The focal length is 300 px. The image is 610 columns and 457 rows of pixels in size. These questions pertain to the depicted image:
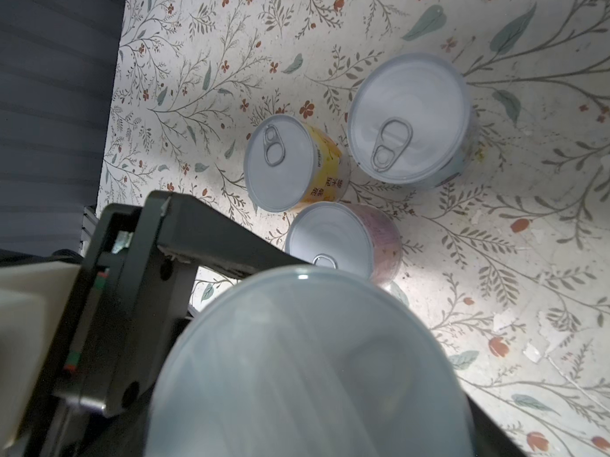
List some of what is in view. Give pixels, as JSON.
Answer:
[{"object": "white-lid can", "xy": [301, 384]}]

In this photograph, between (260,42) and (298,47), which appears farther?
(260,42)

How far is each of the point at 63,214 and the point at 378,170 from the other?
687 mm

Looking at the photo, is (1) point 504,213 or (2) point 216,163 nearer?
(1) point 504,213

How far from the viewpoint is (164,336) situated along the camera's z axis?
119 millimetres

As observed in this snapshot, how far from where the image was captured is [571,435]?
0.612 ft

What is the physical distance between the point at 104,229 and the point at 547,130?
0.250m

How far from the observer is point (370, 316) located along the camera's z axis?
71 millimetres

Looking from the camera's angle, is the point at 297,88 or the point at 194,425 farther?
the point at 297,88

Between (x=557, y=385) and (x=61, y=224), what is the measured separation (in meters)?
0.795

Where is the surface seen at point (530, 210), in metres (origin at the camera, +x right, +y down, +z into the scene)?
(0.149, -0.011, 0.194)

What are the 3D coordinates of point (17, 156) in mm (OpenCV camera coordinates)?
(-508, -120, 523)

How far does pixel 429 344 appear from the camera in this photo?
69 mm

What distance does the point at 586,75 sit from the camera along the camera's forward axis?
0.175 metres

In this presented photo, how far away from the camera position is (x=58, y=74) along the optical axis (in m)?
0.522

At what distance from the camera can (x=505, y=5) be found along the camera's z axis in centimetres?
19.7

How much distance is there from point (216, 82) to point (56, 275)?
0.341m

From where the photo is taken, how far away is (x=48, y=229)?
602mm
